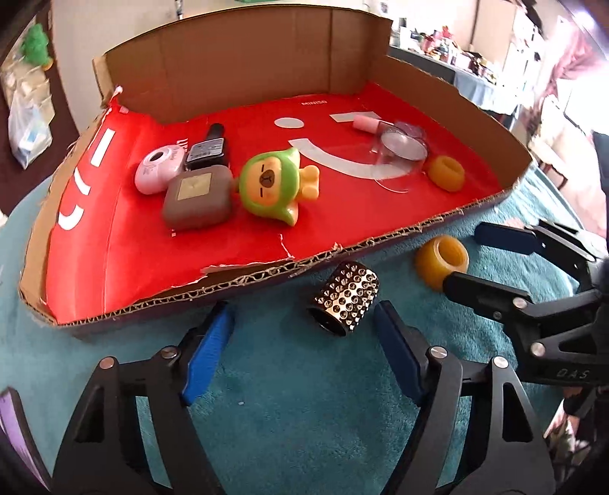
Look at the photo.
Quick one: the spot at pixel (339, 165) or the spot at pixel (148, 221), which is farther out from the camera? spot at pixel (339, 165)
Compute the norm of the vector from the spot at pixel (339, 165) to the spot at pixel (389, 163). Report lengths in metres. 0.046
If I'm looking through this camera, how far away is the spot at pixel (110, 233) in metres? 0.125
